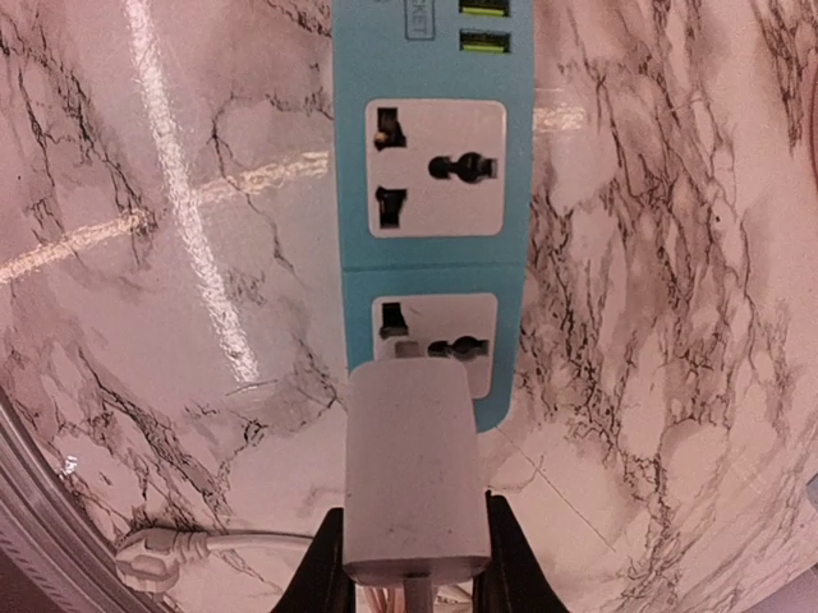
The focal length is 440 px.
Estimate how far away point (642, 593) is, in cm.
25.7
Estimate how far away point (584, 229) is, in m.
0.142
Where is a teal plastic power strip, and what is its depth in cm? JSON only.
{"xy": [450, 50], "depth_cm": 9.1}
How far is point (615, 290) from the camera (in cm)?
15.2
